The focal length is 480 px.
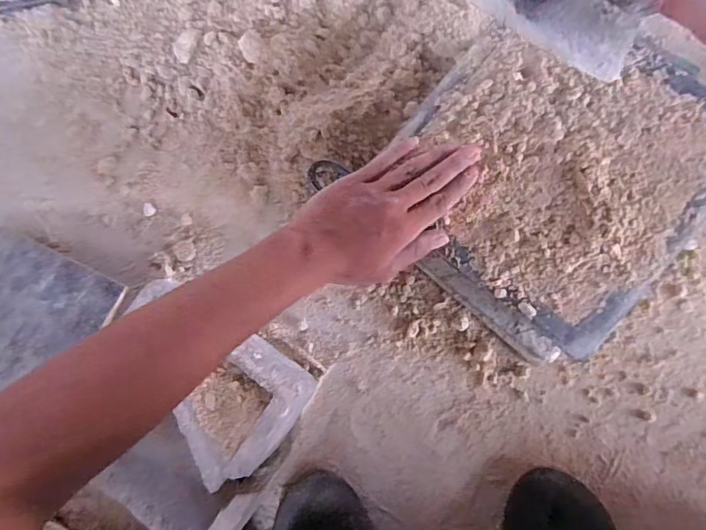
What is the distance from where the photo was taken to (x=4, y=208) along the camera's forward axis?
22.98 inches

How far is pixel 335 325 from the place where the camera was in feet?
1.767

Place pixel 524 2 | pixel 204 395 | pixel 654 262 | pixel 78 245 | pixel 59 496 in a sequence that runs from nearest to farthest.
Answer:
pixel 59 496 < pixel 524 2 < pixel 654 262 < pixel 204 395 < pixel 78 245

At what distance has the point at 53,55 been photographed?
1.999 ft

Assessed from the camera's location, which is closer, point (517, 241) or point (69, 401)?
point (69, 401)

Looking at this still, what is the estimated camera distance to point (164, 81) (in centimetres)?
58.8

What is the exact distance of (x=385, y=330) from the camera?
1.751 ft

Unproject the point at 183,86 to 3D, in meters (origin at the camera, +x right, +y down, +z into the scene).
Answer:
(-0.209, -0.219, 0.583)

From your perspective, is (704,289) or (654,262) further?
(704,289)

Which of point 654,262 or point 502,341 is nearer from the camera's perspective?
point 654,262

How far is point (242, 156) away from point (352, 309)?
0.223m

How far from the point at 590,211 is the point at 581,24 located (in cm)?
14.0

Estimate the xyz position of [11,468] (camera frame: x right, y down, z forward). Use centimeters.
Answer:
(-15.2, 9.1, 20.3)

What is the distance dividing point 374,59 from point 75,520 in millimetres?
636

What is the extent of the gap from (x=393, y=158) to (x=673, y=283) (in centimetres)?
33.2

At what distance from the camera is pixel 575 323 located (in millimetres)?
403

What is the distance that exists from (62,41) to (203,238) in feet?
1.072

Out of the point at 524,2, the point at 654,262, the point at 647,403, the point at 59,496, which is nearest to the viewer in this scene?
the point at 59,496

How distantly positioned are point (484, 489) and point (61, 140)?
643mm

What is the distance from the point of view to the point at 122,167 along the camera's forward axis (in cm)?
58.2

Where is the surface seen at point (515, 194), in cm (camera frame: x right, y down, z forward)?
(13.5, -5.9, 41.7)

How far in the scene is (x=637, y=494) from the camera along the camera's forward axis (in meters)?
0.502

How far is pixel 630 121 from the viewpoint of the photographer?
41.5cm
